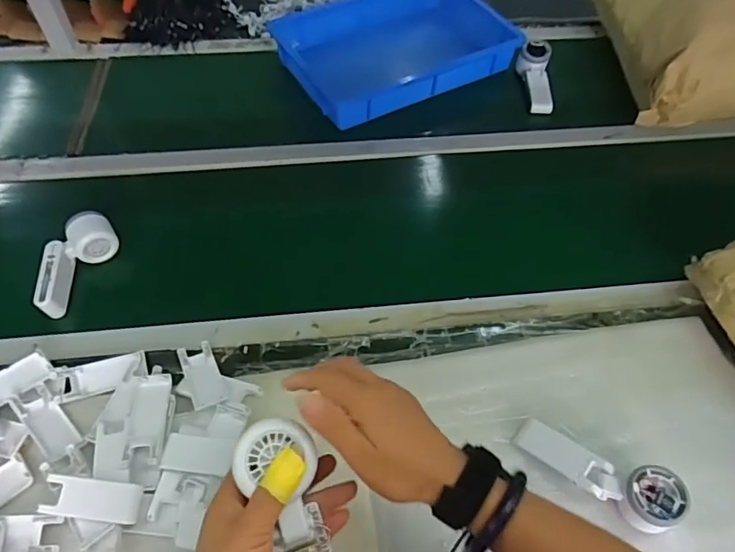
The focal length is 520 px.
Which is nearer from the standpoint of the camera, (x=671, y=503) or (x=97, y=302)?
(x=671, y=503)

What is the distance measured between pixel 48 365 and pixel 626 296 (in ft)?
2.470

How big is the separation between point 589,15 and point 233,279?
0.943 meters

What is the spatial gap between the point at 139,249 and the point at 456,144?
21.49 inches

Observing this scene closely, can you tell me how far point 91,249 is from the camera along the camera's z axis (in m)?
0.724

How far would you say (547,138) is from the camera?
940 millimetres

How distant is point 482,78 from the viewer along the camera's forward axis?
1.007 meters

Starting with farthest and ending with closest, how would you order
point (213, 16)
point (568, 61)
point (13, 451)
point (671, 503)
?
point (213, 16), point (568, 61), point (13, 451), point (671, 503)

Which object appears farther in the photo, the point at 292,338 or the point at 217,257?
the point at 217,257

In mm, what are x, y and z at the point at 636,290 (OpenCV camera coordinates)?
(377, 21, 725)

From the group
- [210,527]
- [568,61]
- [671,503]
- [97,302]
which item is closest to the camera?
[210,527]

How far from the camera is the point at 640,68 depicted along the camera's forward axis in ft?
3.042

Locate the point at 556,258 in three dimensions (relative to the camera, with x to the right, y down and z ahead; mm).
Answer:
(373, -35, 1025)

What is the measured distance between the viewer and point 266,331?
685 millimetres

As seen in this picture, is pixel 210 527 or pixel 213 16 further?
pixel 213 16

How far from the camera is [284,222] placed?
799 mm

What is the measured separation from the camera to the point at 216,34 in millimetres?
1097

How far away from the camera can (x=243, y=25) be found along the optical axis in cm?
111.2

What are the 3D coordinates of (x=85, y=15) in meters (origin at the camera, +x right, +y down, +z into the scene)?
(-0.590, -0.545, 1.084)

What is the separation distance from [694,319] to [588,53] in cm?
58.0

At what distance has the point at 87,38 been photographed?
1.081 m

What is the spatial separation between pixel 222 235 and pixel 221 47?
0.513m

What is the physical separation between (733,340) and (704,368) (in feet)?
0.200
